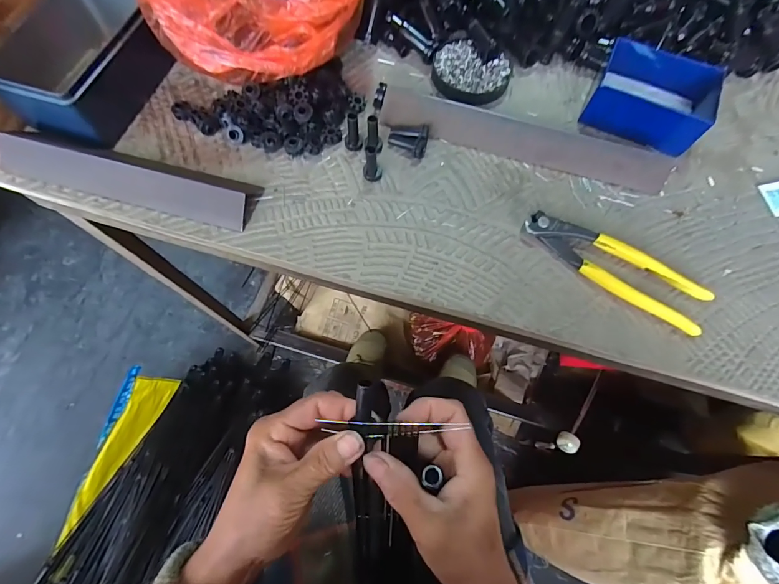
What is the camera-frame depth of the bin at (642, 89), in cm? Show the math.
Edge pixels: (601, 78), (716, 119)
Real size across the line of sight ~ 12.2 cm
Size in the image = sqrt((716 - 601)**2 + (119 - 78)**2) = 122 px
Focal length ~ 380 px
Depth = focal length * real size / size in the image = 380 * 12.2 / 122 = 38.0 cm
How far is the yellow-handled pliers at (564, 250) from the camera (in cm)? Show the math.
Edge pixels: (522, 227), (702, 331)
Real size across the line of sight ~ 18.3 cm
Size in the image = sqrt((702 - 522)**2 + (331 - 227)**2) = 208 px
Depth = focal length * real size / size in the image = 380 * 18.3 / 208 = 33.4 cm
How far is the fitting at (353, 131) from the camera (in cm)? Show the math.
Edge pixels: (353, 112), (353, 151)
Real size across the line of sight ~ 3.7 cm
Size in the image = 151 - 112 = 39 px
Depth = focal length * real size / size in the image = 380 * 3.7 / 39 = 36.1 cm
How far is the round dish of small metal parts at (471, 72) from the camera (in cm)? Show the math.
Edge pixels: (430, 72), (512, 72)
Real size across the line of sight ~ 8.8 cm
Size in the image = 512 - 430 = 82 px
Depth = focal length * real size / size in the image = 380 * 8.8 / 82 = 40.8 cm
